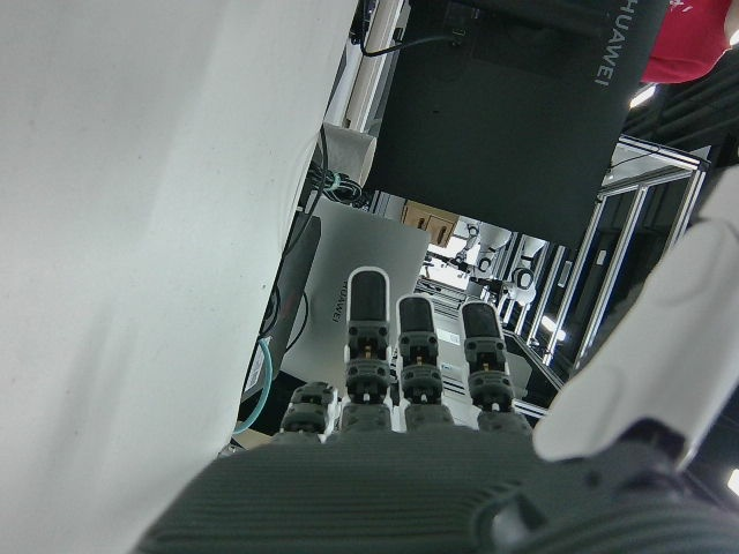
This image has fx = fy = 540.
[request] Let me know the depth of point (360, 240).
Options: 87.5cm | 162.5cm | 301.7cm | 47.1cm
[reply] 87.5cm
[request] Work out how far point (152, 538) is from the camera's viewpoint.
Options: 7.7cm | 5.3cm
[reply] 7.7cm
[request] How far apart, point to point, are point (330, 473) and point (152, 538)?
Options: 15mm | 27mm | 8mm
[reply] 27mm
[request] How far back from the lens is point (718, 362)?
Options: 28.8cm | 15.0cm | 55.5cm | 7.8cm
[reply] 7.8cm
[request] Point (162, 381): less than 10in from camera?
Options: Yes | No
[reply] No
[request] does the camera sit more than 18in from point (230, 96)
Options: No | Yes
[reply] No
